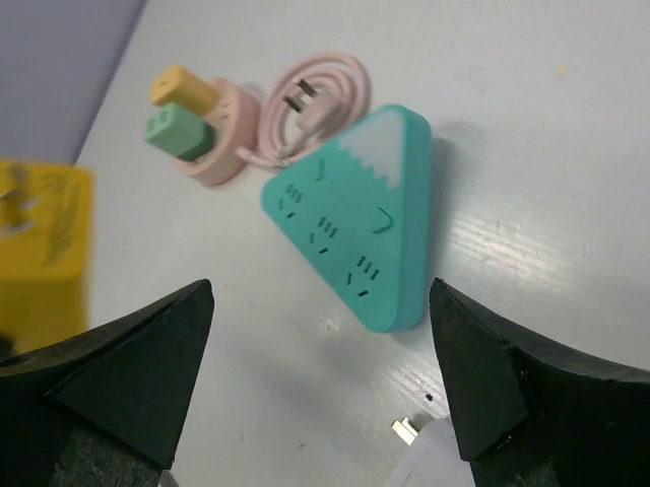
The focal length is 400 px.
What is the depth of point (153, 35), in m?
0.547
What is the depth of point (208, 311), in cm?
14.7
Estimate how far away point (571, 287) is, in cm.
20.7
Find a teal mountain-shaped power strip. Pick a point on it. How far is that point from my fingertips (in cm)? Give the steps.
Where the fingertips would meet: at (318, 291), depth ≈ 14.9 cm
Teal mountain-shaped power strip: at (350, 203), depth ≈ 24.9 cm
Ahead = object depth - fingertip depth = 24.9 - 14.9 = 10.0 cm
Right of the fingertips ≈ 1.6 cm
Down from the fingertips ≈ -4.2 cm
Distance = √(ahead² + right² + down²) = √(10.0² + 1.6² + (-4.2)²) = 11.0 cm
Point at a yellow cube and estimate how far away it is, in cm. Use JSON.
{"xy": [177, 86], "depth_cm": 34.2}
